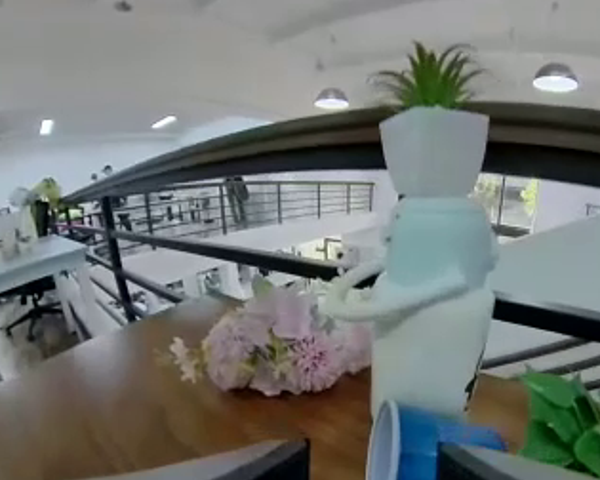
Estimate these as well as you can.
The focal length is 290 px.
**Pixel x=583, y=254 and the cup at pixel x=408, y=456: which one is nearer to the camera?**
the cup at pixel x=408, y=456

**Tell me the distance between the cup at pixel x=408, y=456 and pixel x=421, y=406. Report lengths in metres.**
0.047 metres

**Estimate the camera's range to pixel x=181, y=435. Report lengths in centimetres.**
20.9 centimetres

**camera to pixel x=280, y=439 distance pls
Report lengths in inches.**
7.7 inches

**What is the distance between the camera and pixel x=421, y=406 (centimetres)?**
15.2 centimetres

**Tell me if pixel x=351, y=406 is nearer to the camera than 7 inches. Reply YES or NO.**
NO

